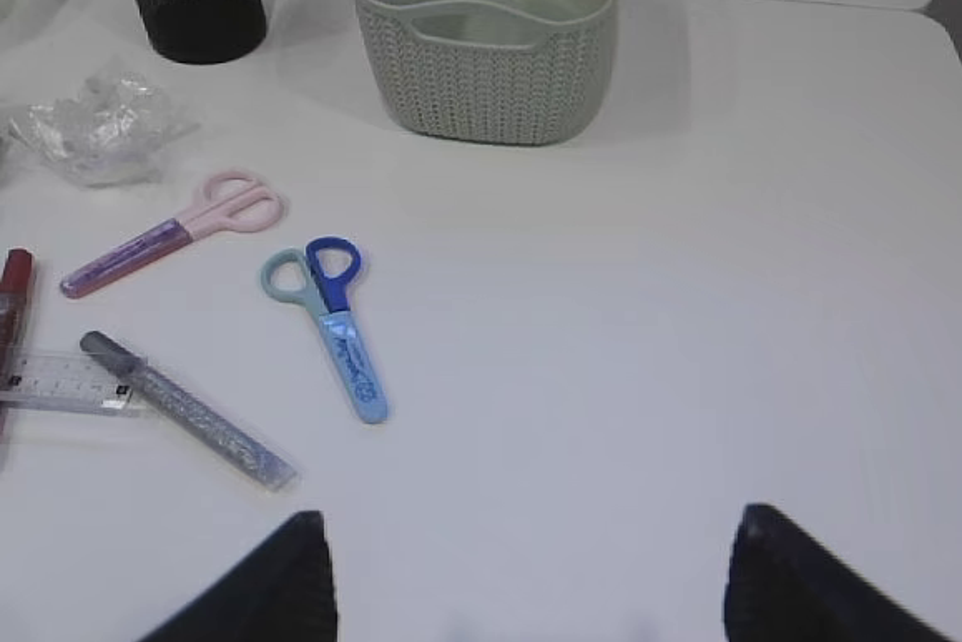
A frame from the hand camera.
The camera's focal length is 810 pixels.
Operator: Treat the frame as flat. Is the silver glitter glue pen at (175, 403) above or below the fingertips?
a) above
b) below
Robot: a
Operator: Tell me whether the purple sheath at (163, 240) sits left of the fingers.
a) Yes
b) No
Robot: a
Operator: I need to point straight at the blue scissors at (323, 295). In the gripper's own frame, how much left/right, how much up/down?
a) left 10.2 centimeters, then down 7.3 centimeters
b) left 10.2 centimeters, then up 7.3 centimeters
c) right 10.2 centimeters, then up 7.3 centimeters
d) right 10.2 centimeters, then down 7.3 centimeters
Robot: a
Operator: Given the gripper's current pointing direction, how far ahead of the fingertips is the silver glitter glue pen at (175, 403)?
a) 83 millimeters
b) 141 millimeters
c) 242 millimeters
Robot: c
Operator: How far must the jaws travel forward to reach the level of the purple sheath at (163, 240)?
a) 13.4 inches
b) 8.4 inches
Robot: a
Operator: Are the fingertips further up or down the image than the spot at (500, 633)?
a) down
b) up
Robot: b
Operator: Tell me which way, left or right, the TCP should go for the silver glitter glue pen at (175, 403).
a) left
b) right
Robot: a
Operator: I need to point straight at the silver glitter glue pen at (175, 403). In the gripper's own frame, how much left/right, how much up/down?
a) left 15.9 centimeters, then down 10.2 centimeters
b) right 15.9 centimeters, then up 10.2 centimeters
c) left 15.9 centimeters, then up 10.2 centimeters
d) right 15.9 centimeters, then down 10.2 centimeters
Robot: a
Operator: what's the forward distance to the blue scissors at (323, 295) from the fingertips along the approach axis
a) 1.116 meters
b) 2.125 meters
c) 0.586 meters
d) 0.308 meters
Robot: d
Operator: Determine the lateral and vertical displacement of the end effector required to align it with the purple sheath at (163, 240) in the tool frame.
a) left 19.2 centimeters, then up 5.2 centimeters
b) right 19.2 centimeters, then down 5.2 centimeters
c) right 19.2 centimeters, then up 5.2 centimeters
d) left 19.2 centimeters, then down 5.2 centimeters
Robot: d
